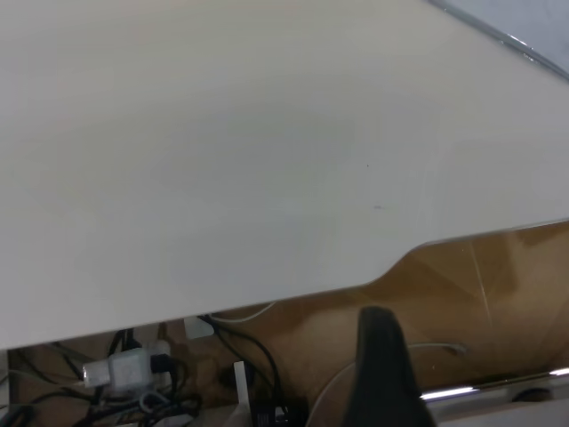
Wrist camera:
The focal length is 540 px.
Looking at this photo, what's the depth of the point at (552, 393)? In feet, please.
about 3.8 feet
Between the point at (348, 75) and the point at (552, 393), how far is it? In feet, please.
about 3.1 feet
Let me know the depth of the point at (484, 320). In feet, please.
about 4.1 feet
Tell me the distance from the viewpoint to the point at (42, 375). In feet, please.
about 4.1 feet
Which is the more faraway one, the point at (474, 269) or the point at (477, 197)?
the point at (474, 269)
What's the range from the camera to the point at (348, 75)? In feet, please.
about 1.6 feet
